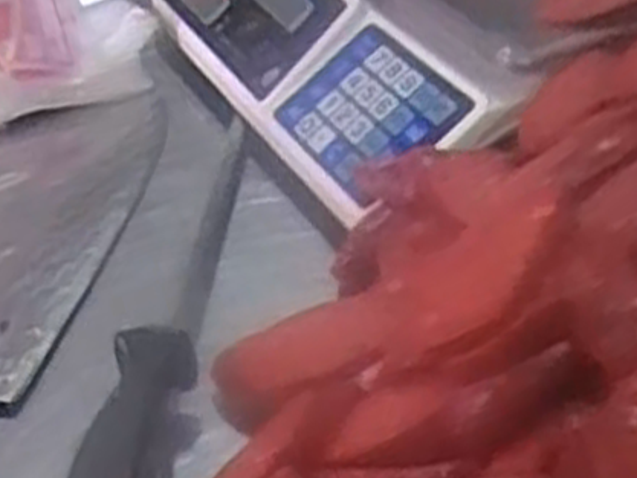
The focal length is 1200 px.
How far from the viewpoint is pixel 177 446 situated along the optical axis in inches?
20.84

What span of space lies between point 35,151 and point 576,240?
39.8 cm

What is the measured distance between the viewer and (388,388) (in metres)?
0.50

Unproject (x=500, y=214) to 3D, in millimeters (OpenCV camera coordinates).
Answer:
(79, -11, 526)

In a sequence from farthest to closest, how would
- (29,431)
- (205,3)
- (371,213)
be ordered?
(205,3) → (371,213) → (29,431)

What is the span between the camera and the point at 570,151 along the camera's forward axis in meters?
0.54

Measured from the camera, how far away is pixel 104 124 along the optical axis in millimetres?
799

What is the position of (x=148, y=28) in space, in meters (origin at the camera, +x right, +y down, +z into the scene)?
(-0.120, -0.149, 0.851)

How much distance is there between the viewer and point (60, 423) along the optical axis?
1.822 feet

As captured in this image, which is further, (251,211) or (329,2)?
(329,2)

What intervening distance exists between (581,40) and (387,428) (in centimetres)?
26.6

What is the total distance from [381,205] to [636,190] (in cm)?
15.9

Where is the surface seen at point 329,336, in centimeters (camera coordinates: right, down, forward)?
(0.5, 4.5, 54.8)

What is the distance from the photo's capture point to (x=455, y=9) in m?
0.71

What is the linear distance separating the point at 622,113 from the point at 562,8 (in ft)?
0.41

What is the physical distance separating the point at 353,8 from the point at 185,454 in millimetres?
328

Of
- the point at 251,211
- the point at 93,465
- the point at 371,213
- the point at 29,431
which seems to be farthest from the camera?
the point at 251,211

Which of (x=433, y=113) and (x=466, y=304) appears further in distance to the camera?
(x=433, y=113)

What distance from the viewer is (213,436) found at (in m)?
0.55

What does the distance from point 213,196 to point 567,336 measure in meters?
0.31

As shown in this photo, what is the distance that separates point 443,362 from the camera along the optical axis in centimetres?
48.7

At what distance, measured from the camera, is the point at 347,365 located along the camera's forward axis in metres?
0.52
